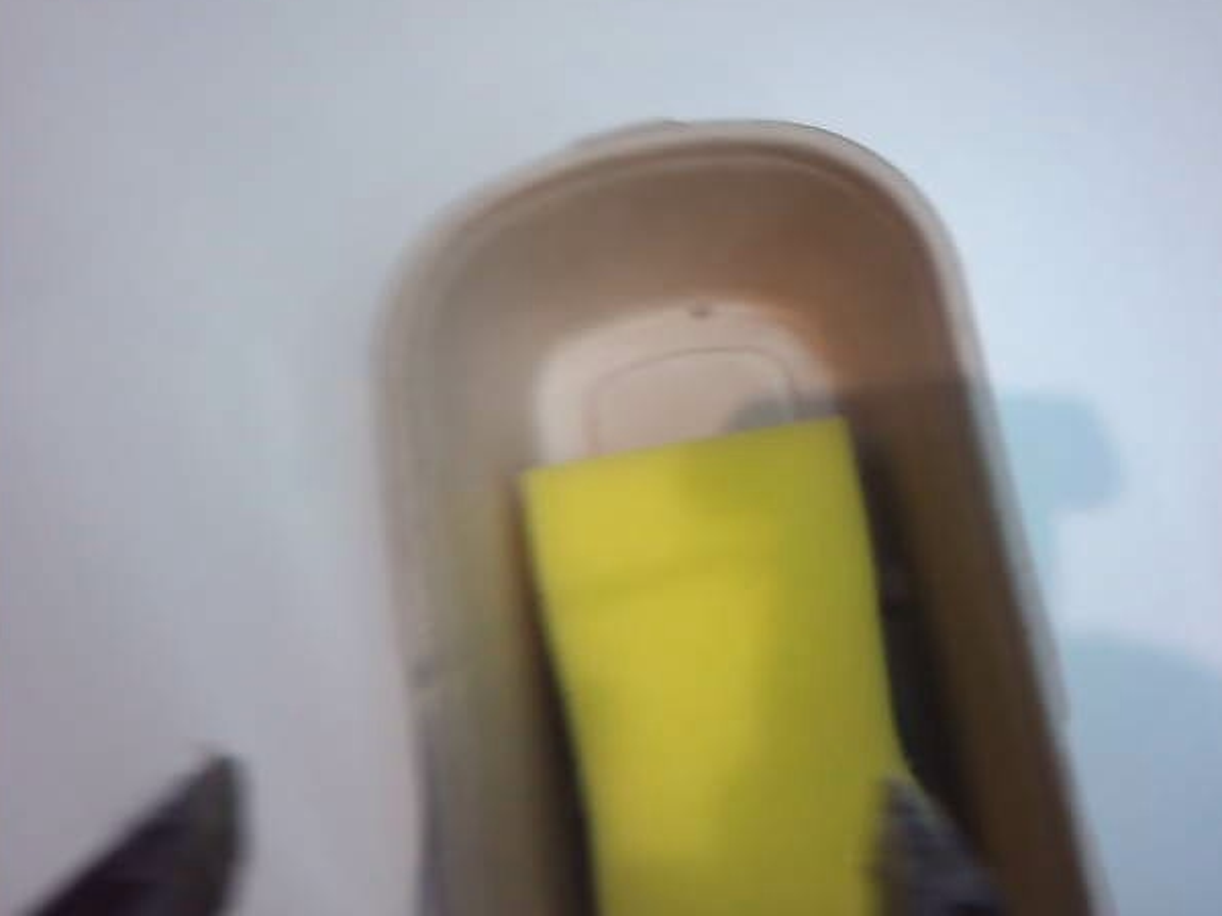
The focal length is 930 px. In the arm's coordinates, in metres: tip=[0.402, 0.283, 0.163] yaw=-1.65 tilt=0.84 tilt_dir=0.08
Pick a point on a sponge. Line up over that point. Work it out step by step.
Sponge: pixel (704, 578)
Going straight down, the gripper lands at: (677, 739)
Offset right in the image ~ 0.006 m
Offset up in the image ~ 0.031 m
Image right, in the arm's axes = (cos(yaw), sin(yaw)) = (cos(-1.65), sin(-1.65)) = (-0.079, -0.997)
Image up, in the arm's axes = (-sin(yaw), cos(yaw)) = (0.997, -0.079)
Move = offset right * image right + offset up * image up = 0.006 * (-0.079, -0.997) + 0.031 * (0.997, -0.079) = (0.030, -0.008) m
Goal = tip + move = (0.402, 0.283) + (0.030, -0.008) = (0.432, 0.275) m
Length of the move = sqrt(0.030**2 + (-0.008)**2) = 0.031 m
Lined up to begin with (within 0.02 m)? 0.031 >= 0.02, so no
